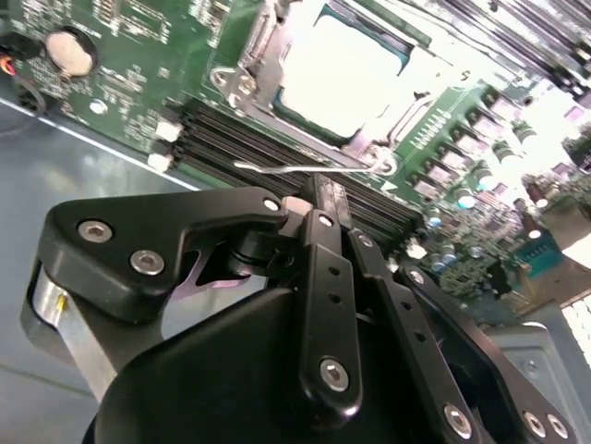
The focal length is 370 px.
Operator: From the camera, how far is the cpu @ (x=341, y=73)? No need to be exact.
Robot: approximately 16 cm
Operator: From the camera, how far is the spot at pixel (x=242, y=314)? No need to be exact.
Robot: approximately 8 cm
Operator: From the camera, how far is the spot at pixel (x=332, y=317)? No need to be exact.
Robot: approximately 8 cm
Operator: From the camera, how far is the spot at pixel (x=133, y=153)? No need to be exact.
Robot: approximately 21 cm
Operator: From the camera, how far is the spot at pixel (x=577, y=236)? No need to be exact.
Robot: approximately 18 cm
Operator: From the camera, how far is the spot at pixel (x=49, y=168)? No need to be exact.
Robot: approximately 18 cm
